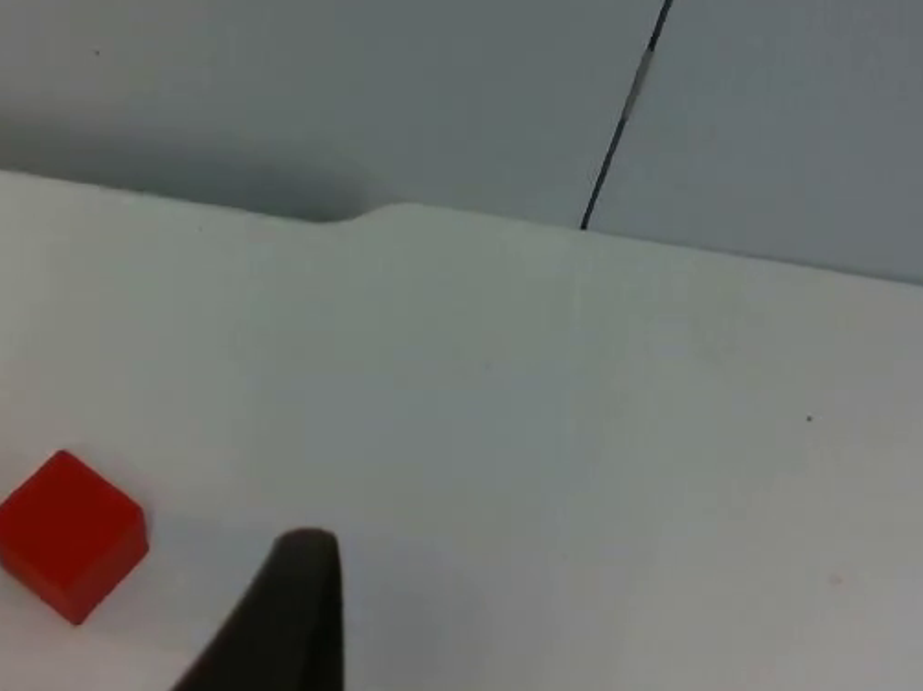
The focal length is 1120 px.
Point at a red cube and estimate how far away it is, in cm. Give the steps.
Location: (68, 533)
Edges: (18, 488), (119, 580)
Size in pixels = sqrt((119 - 18)**2 + (580 - 488)**2) = 137 px
Physical size ~ 6.1 cm
Distance from the camera = focal length * physical size / size in pixels = 1120 * 6.1 / 137 = 49.9 cm
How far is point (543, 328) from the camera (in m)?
0.632
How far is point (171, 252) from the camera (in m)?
0.637
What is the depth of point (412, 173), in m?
0.658
